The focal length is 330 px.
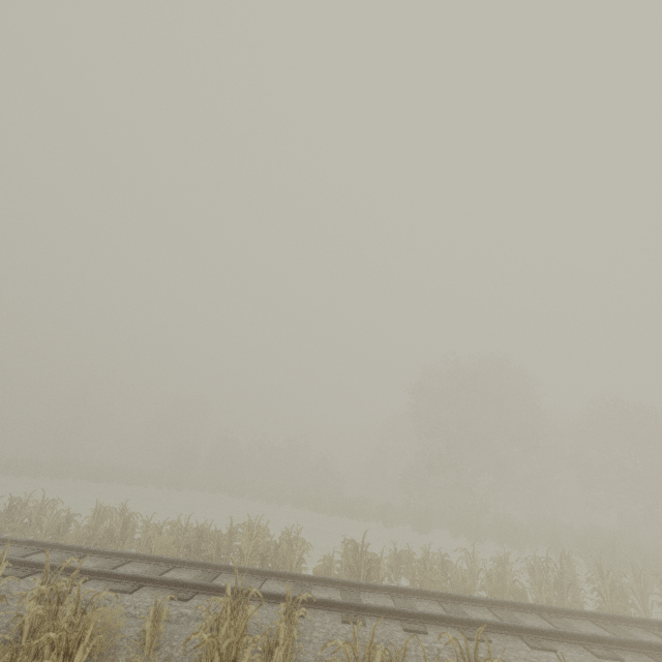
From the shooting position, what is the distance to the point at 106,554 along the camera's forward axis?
8.89 meters

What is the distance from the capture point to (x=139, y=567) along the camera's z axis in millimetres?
8562

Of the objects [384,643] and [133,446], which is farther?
[133,446]

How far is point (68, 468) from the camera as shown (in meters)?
32.8

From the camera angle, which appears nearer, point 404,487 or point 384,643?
point 384,643

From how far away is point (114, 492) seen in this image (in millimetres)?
31594

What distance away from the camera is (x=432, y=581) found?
9.88 metres

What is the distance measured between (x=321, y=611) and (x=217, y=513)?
22824 mm

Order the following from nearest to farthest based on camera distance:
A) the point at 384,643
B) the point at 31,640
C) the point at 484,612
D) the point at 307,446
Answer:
the point at 31,640
the point at 384,643
the point at 484,612
the point at 307,446

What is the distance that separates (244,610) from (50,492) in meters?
32.5

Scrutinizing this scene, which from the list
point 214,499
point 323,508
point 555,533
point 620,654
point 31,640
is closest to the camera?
point 31,640

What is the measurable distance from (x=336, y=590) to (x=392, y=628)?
2220 millimetres

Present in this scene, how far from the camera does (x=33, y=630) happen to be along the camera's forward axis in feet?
17.1

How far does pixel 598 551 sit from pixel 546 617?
1209 centimetres

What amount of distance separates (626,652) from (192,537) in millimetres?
12186

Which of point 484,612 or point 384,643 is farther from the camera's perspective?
point 484,612

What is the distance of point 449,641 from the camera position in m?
4.88

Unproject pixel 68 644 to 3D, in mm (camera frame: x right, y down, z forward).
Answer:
(-3218, 3853, 4062)

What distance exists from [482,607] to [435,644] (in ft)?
9.71

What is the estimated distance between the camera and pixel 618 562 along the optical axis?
1620 centimetres
